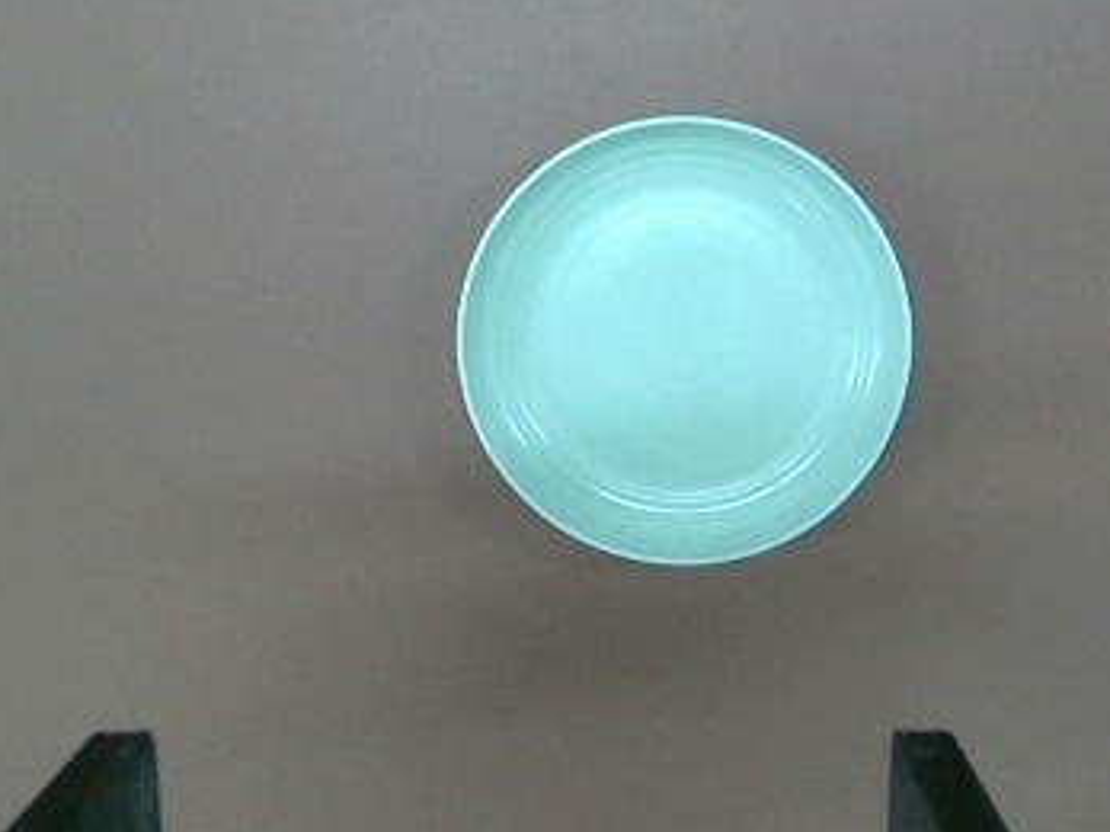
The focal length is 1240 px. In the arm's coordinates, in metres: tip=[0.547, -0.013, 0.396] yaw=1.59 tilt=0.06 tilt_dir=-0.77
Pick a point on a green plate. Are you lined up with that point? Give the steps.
Green plate: pixel (682, 305)
Going straight down, the gripper lands at: (619, 312)
Offset right in the picture ≈ 0.029 m
Offset up in the picture ≈ 0.003 m
Picture right, in the arm's axes = (cos(yaw), sin(yaw)) = (cos(1.59), sin(1.59)) = (-0.019, 1.000)
Picture up, in the arm's axes = (-sin(yaw), cos(yaw)) = (-1.000, -0.019)
Move = offset right × picture right + offset up × picture up = 0.029 × (-0.019, 1.000) + 0.003 × (-1.000, -0.019) = (-0.004, 0.029) m
Target = tip + move = (0.547, -0.013) + (-0.004, 0.029) = (0.543, 0.016) m
Length of the move = √((-0.004)² + 0.029²) = 0.029 m
Lined up (within 0.02 m)? 0.029 ≥ 0.02, so no
